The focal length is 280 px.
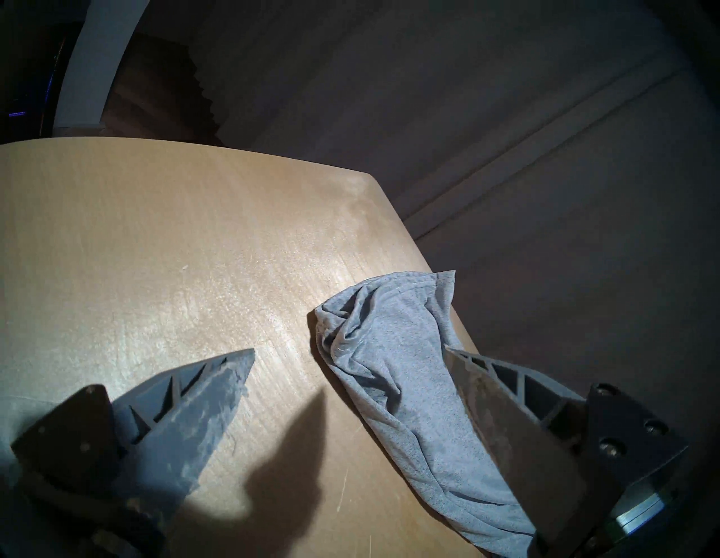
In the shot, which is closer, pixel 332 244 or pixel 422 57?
pixel 332 244

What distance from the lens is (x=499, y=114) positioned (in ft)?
2.425

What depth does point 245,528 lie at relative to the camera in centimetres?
10.4

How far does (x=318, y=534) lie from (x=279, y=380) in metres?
0.087

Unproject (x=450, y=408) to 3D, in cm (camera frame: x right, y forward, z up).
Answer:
(9.9, 26.9, -13.4)

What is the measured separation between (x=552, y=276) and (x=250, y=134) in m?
1.338

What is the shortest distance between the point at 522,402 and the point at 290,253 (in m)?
0.182

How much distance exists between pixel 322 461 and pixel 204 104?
1748mm

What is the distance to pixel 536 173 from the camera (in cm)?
73.9

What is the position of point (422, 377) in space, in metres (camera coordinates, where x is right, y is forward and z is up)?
(0.067, 0.262, -0.098)

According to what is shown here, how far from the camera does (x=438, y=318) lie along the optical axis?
0.326 m

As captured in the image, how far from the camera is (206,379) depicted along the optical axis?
7.8 centimetres

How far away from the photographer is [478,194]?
828 mm

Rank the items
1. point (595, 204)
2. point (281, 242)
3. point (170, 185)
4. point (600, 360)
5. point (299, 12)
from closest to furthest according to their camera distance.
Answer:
point (170, 185) → point (281, 242) → point (595, 204) → point (600, 360) → point (299, 12)

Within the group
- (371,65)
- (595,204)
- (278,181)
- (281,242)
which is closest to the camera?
(281,242)

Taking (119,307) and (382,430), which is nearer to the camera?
(119,307)

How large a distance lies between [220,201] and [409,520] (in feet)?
0.865

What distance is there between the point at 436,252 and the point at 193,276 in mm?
878

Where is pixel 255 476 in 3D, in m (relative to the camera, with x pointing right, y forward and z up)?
(-0.048, 0.121, -0.097)

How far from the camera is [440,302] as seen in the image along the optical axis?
33.6cm

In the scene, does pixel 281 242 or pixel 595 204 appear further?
pixel 595 204

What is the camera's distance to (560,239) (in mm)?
752

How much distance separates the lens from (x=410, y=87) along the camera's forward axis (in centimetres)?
83.3
